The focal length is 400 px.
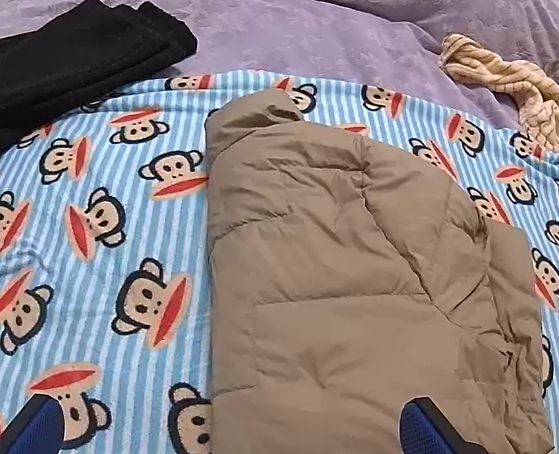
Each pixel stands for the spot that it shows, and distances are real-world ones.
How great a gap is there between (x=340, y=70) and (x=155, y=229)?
433mm

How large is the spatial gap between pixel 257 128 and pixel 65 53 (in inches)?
15.60

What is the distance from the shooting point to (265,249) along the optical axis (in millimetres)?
298

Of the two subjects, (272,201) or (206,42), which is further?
(206,42)

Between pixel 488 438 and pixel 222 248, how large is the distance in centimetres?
25.2

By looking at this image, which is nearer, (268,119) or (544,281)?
(268,119)

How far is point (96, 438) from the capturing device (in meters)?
0.275

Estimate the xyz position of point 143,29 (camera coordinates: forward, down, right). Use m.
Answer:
(0.563, -0.325, -0.204)

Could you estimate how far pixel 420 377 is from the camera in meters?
0.243

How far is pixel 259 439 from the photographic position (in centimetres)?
22.8

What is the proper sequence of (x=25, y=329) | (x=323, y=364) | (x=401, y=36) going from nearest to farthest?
1. (x=323, y=364)
2. (x=25, y=329)
3. (x=401, y=36)

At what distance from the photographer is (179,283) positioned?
14.71 inches

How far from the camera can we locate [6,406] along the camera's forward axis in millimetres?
269

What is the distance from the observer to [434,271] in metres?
0.297

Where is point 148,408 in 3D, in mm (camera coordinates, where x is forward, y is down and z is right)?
(296, 149, -107)

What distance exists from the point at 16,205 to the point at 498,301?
1.702 feet

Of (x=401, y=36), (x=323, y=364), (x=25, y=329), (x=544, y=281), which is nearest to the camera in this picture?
(x=323, y=364)

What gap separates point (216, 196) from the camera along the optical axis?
0.362 meters

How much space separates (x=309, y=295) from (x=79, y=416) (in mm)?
218

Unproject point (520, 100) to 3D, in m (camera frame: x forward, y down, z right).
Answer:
(0.690, -0.273, 0.497)

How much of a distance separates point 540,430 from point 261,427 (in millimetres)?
222

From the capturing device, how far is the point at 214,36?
67.0 centimetres

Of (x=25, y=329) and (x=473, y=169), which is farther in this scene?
(x=473, y=169)
